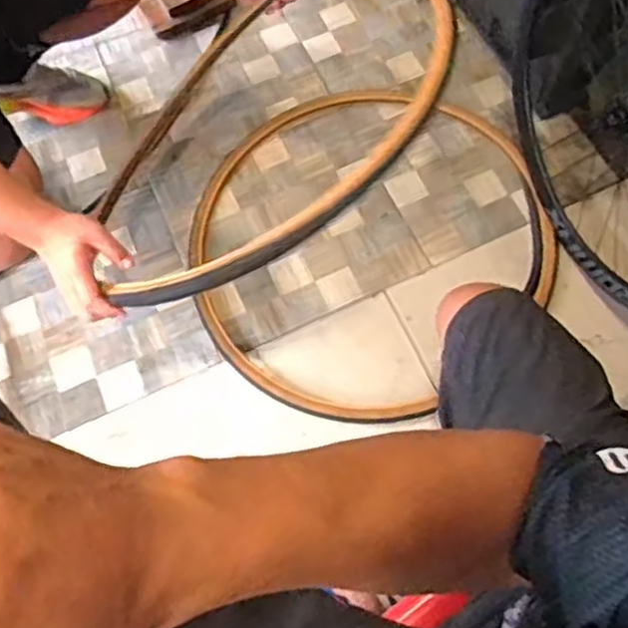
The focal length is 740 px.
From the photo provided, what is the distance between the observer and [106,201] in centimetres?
124.3

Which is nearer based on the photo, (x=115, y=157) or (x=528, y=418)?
(x=528, y=418)

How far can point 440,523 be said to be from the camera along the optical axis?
36.1 centimetres

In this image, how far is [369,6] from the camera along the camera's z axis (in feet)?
5.20

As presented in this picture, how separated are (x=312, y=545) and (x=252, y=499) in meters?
0.03

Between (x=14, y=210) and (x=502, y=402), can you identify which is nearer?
(x=502, y=402)

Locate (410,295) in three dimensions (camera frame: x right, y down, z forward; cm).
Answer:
(16.8, -3.5, 127.7)

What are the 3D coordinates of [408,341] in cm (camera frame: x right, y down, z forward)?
(15.9, 4.3, 123.8)

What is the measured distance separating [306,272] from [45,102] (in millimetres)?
624

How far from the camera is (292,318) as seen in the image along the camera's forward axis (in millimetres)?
1289

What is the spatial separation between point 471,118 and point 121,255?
765 mm

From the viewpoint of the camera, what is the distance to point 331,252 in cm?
132.2

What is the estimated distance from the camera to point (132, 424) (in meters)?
1.25

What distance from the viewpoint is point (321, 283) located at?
130.4 cm

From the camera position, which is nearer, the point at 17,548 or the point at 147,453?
the point at 17,548

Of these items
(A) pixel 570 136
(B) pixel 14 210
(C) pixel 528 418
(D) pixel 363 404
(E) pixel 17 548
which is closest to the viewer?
(E) pixel 17 548

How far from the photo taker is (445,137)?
1.38 meters

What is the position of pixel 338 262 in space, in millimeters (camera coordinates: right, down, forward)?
(45, -94, 1312)

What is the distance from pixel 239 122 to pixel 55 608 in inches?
53.95

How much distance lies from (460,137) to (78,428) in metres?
0.84

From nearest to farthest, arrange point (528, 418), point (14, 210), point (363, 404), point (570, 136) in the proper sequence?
point (528, 418)
point (14, 210)
point (363, 404)
point (570, 136)

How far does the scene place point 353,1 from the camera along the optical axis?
1.59 metres

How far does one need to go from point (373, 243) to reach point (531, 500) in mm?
973
